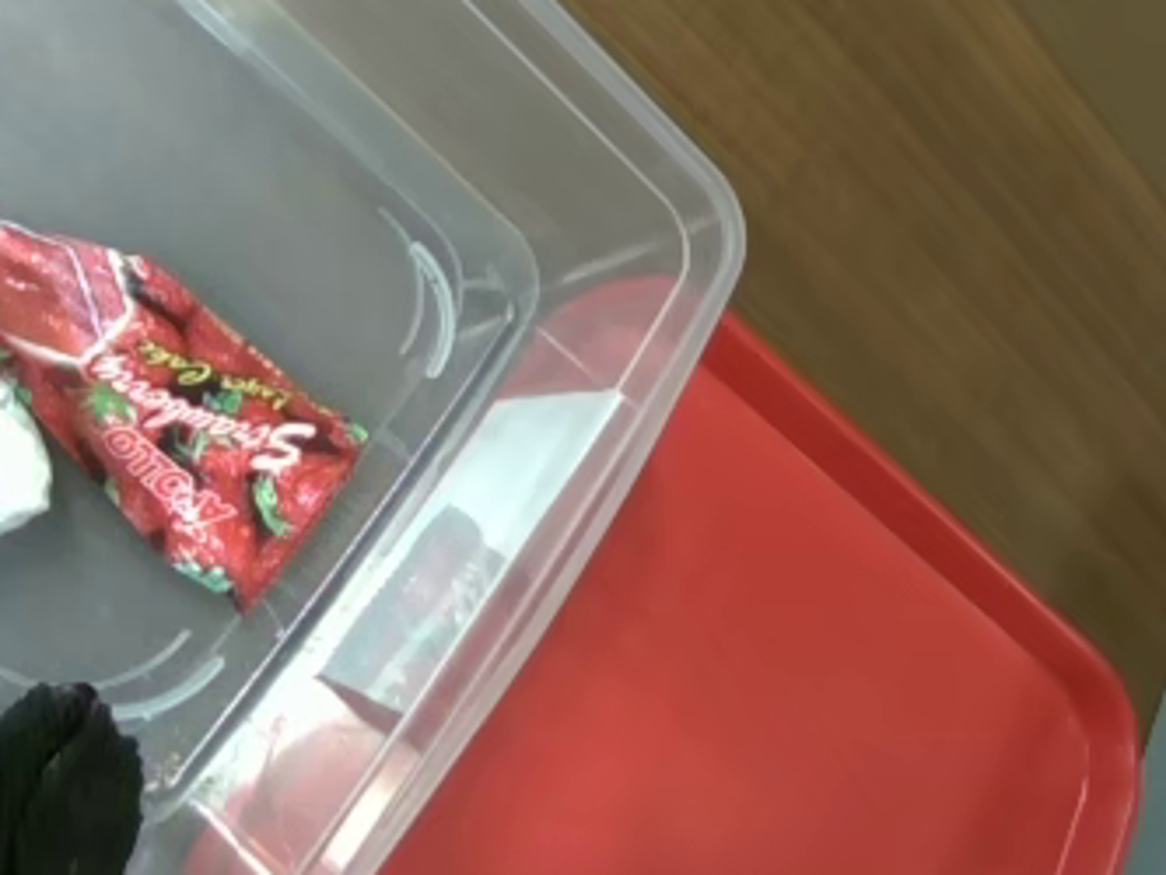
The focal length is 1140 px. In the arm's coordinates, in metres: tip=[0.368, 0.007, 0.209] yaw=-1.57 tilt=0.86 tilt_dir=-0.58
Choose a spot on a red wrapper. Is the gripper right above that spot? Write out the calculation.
Red wrapper: at (222, 456)
Spot straight below the gripper: (184, 649)
Gap right in the picture ≈ 0.001 m
Gap up in the picture ≈ 0.046 m
Picture right, in the arm's axes = (cos(yaw), sin(yaw)) = (cos(-1.57), sin(-1.57)) = (0.001, -1.000)
Picture up, in the arm's axes = (-sin(yaw), cos(yaw)) = (1.000, 0.001)
Move = gap right × picture right + gap up × picture up = 0.001 × (0.001, -1.000) + 0.046 × (1.000, 0.001) = (0.046, -0.001) m
Target = tip + move = (0.368, 0.007) + (0.046, -0.001) = (0.414, 0.006) m
Distance to move = √(0.046² + (-0.001)²) = 0.046 m
Lined up (within 0.02 m)? 0.046 ≥ 0.02, so no
